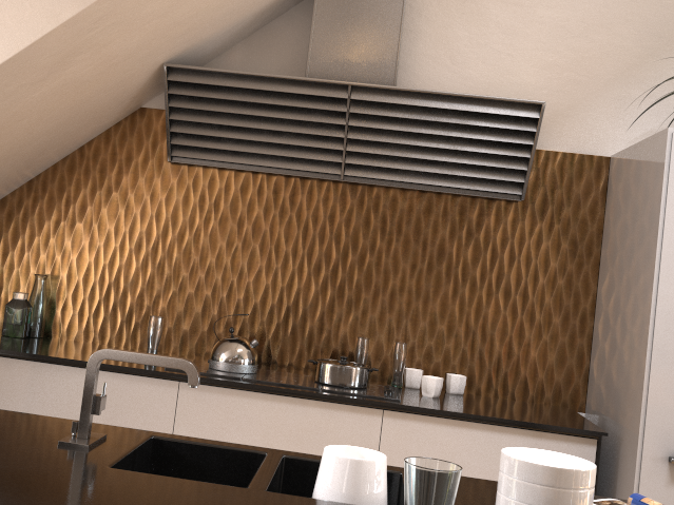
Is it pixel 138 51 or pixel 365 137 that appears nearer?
pixel 138 51

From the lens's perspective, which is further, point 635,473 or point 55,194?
point 55,194

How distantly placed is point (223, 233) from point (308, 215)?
0.38 m

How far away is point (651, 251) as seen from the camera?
3.30 meters

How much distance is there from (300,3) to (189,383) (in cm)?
242

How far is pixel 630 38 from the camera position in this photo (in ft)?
13.3

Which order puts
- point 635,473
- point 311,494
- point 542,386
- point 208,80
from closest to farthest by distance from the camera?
1. point 311,494
2. point 635,473
3. point 208,80
4. point 542,386

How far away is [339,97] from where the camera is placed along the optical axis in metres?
3.75

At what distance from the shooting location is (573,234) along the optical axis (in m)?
4.03

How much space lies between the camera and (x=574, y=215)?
403 centimetres

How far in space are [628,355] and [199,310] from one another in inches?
69.3

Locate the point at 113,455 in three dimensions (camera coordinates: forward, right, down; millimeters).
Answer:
(2046, -490, 445)

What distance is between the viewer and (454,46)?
4.07 meters

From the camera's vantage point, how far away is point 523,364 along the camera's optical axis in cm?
402

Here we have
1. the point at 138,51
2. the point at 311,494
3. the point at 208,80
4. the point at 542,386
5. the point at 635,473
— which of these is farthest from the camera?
the point at 542,386

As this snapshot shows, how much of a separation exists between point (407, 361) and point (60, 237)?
63.8 inches

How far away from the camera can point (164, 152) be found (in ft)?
13.5

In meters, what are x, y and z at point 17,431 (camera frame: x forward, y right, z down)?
(2.15, -0.74, 0.42)

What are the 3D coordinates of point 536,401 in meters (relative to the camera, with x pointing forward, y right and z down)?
(4.02, 0.83, 0.62)

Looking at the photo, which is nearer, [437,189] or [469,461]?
[469,461]

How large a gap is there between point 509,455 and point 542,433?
5.37 ft

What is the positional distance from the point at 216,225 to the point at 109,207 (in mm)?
492

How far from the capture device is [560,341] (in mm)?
4021
